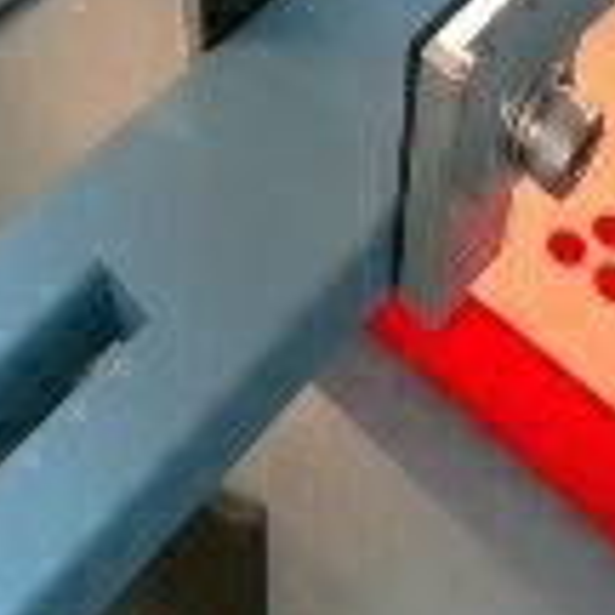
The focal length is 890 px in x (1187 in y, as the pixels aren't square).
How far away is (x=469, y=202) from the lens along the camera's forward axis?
0.126 metres

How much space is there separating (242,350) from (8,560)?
0.036 m

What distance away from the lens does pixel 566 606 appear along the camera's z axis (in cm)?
31.9

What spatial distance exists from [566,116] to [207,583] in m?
0.211

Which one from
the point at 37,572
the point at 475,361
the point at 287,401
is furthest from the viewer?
the point at 475,361

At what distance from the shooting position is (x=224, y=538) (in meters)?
0.265

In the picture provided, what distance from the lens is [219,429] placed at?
0.394 feet

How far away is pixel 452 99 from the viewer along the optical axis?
0.113 metres

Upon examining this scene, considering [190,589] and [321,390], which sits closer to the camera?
[190,589]

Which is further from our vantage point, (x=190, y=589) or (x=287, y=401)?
(x=190, y=589)

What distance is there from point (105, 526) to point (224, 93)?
5.8cm

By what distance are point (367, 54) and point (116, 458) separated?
0.067m

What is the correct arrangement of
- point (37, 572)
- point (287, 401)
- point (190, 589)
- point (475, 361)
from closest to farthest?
point (37, 572) < point (287, 401) < point (190, 589) < point (475, 361)

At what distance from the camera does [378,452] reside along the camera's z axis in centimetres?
34.8

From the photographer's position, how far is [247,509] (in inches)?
9.99

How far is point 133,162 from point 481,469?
0.782 ft

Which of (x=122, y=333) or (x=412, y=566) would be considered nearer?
(x=122, y=333)

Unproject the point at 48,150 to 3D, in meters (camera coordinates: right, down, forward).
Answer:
(-0.124, -0.056, 0.425)

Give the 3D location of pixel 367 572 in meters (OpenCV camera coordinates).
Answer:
(0.022, 0.073, 0.324)

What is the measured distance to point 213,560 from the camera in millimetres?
280

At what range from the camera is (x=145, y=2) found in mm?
482

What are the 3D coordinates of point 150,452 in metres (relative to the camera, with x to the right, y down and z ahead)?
(-0.020, 0.014, 0.114)

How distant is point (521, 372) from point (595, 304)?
3.2 cm
